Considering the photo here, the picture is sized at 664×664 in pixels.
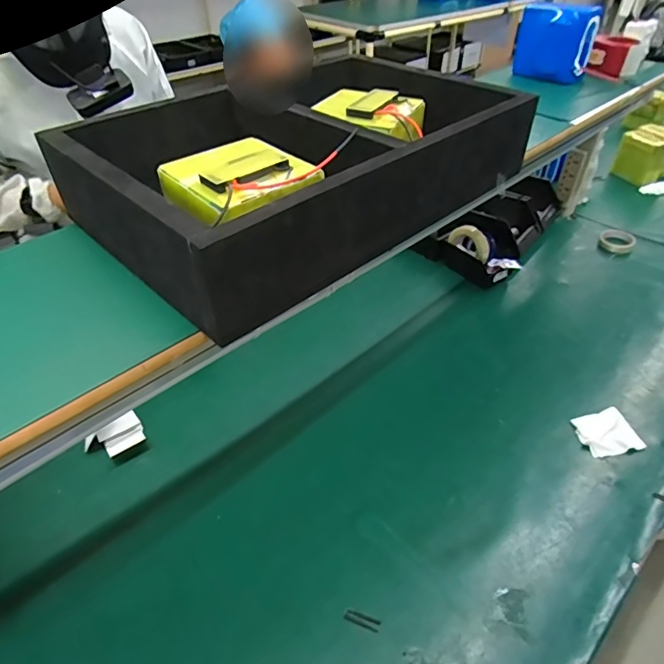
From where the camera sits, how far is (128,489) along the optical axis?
0.886 m

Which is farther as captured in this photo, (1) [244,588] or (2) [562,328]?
(2) [562,328]

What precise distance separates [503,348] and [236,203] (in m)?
0.819

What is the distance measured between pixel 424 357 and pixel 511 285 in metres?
0.409

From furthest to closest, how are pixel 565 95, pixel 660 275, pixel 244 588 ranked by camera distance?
pixel 660 275, pixel 565 95, pixel 244 588

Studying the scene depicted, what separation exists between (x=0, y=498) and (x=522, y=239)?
1433 mm

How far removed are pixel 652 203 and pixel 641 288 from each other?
0.685m

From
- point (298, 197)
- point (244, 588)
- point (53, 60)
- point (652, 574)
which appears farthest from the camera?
point (652, 574)

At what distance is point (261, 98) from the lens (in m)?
1.778

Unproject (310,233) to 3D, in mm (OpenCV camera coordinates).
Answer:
(-22, -100, 487)

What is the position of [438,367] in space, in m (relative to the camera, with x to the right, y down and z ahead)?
(0.241, 0.079, 1.086)

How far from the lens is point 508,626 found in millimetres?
687

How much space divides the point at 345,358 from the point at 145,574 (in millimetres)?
589

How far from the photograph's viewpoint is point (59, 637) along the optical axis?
0.658 meters

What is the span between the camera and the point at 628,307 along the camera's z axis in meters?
1.255

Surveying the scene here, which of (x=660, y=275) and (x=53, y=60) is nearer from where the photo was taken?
(x=53, y=60)

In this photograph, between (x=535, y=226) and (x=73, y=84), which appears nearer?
(x=73, y=84)

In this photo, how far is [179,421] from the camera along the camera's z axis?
97.0 cm

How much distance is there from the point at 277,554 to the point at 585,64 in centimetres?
128.1

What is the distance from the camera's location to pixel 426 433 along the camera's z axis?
940 millimetres

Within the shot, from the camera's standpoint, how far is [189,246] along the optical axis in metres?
0.399

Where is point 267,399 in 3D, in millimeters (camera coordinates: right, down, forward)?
(-134, 142, 1009)

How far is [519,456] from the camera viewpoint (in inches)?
36.09
